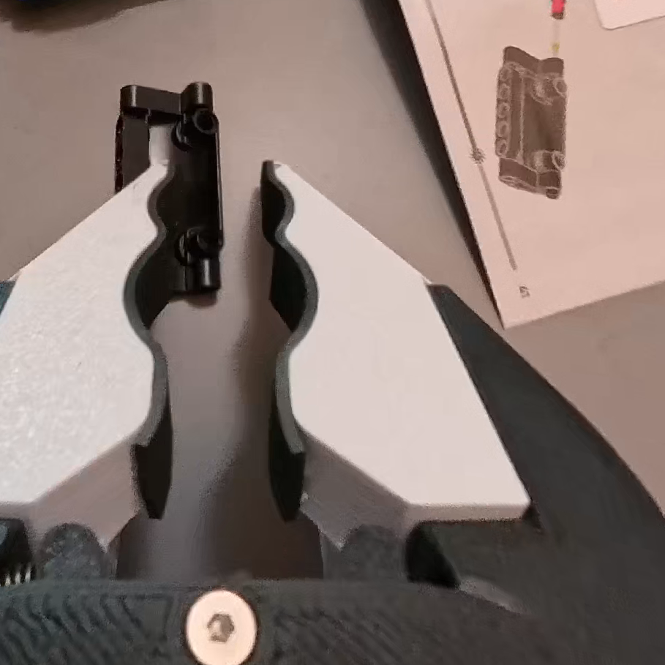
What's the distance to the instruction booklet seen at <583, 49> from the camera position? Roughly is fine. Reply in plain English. The distance from the camera to the instruction booklet seen at <583, 49> is 17 cm.
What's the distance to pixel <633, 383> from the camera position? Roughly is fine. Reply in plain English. The distance from the camera to pixel <633, 383> is 17 cm.
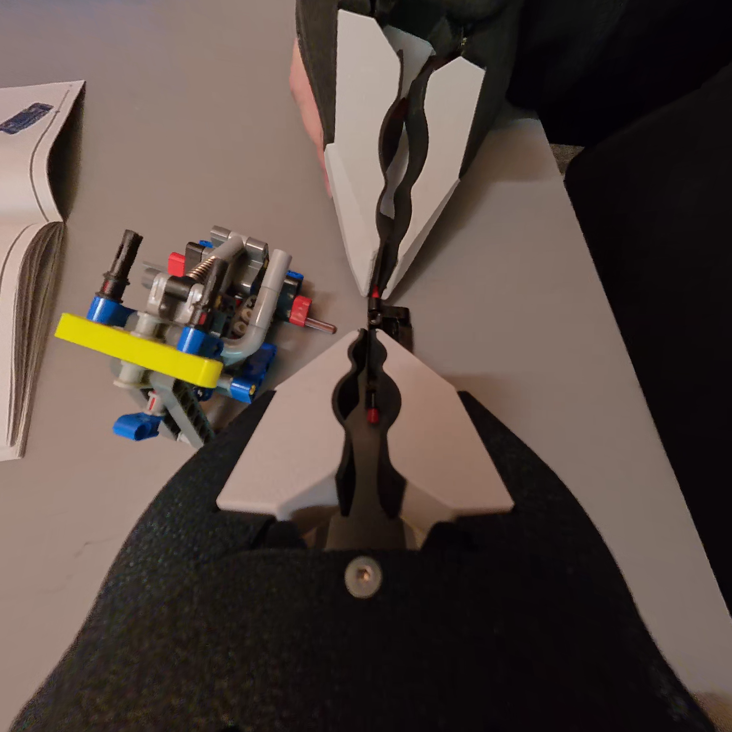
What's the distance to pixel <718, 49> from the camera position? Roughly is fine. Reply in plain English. The distance from the camera to pixel <718, 49> is 19 cm.
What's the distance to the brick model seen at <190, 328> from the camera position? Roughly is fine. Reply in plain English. The distance from the camera to the brick model seen at <190, 328> is 10 cm.
